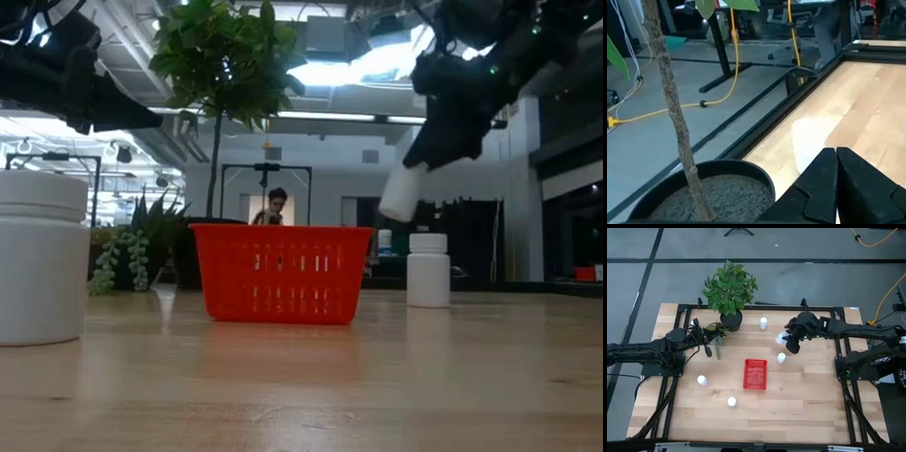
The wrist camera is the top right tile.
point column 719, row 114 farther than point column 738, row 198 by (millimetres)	2025
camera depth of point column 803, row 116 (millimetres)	526
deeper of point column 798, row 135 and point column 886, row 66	point column 886, row 66
